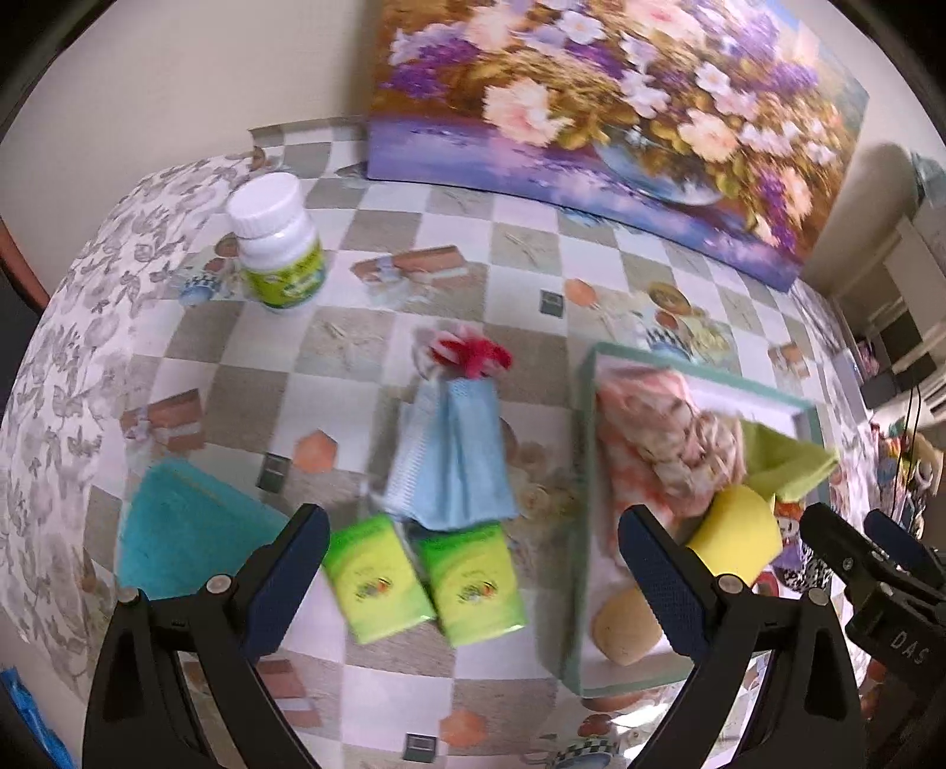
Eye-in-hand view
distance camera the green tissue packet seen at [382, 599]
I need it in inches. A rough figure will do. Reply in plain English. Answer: Depth: 7 inches.
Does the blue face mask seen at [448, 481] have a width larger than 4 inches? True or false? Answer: false
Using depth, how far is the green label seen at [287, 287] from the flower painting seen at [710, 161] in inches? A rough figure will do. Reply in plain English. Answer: I'd say 17 inches.
